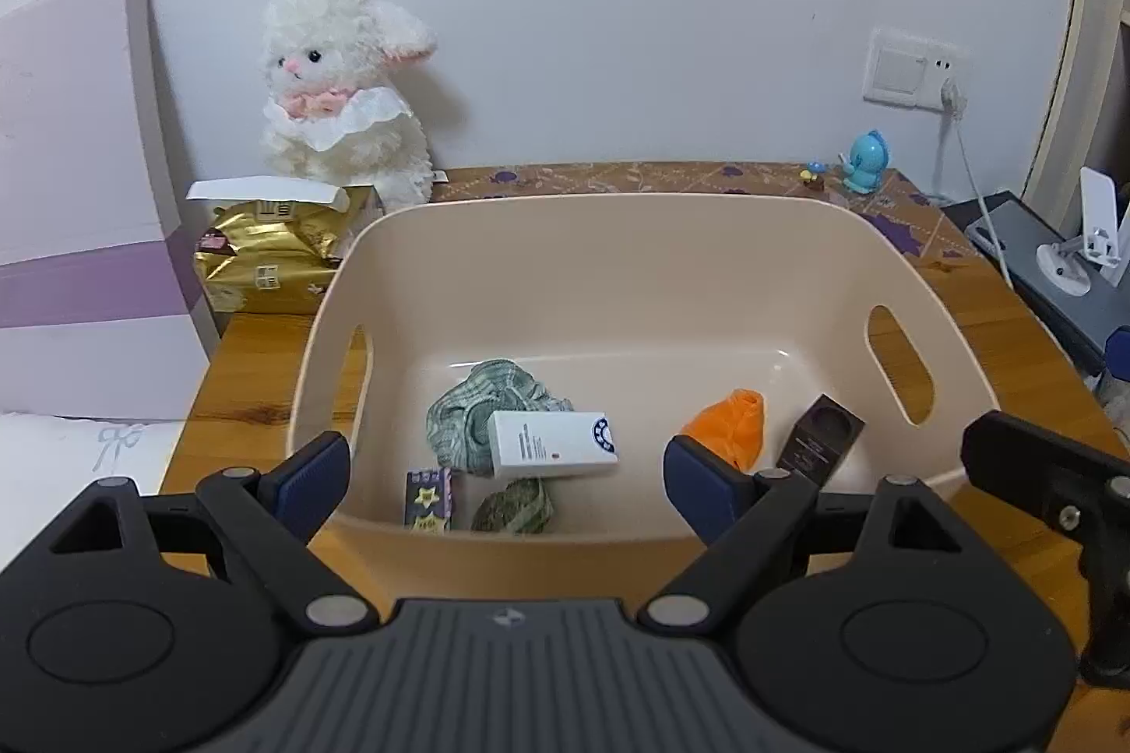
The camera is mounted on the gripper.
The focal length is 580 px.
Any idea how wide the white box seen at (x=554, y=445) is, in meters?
Probably around 0.031 m.
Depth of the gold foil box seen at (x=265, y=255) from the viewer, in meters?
0.405 m or so.
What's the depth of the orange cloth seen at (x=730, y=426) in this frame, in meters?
0.292 m from the camera.
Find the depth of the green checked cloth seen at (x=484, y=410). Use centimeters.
27.7 cm or so.
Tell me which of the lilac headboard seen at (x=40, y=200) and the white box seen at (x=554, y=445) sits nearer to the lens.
The nearer one is the white box.
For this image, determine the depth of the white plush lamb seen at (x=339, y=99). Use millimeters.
About 431 mm from the camera.
